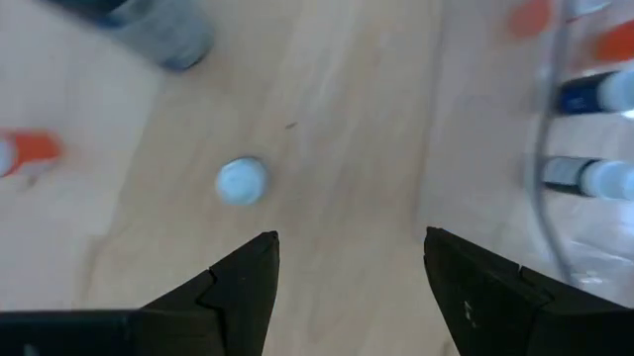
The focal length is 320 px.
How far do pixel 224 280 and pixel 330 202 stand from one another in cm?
9.0

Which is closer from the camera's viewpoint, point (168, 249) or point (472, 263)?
point (472, 263)

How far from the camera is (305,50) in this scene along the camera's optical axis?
0.144m

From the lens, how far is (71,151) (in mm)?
138

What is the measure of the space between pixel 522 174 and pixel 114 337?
0.183m

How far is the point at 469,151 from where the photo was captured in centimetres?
15.9

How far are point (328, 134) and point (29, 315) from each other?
0.126 meters

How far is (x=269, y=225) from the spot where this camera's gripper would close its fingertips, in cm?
5.5

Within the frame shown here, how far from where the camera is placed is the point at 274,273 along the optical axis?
9.6 centimetres

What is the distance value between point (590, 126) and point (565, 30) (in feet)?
0.167

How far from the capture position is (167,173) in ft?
0.472

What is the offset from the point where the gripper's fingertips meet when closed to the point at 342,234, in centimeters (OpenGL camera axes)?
(0.1, -0.7, -4.8)

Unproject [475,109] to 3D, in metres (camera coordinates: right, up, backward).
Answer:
(0.077, 0.036, -0.157)

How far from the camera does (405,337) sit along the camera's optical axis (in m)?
0.168

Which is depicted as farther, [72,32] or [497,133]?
[497,133]

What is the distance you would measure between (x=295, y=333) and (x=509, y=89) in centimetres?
16.2

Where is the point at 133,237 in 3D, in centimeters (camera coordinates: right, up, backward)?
(-8.5, -2.6, -14.6)

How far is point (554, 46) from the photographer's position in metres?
0.157

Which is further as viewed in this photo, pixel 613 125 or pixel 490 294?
pixel 613 125

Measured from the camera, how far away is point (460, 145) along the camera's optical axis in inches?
6.24

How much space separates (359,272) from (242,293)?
10.0cm

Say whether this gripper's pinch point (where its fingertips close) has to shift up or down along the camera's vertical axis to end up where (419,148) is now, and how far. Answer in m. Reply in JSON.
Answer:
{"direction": "up", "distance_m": 0.035}

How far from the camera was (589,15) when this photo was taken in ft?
0.516

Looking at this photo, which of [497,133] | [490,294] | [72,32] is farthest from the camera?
[497,133]

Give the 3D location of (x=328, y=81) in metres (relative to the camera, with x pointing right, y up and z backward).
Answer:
(0.004, 0.046, -0.147)

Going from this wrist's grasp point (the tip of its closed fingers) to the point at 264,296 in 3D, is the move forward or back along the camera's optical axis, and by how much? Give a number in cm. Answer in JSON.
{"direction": "back", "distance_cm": 2.4}

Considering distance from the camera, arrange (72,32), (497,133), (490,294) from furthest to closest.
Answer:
(497,133), (72,32), (490,294)
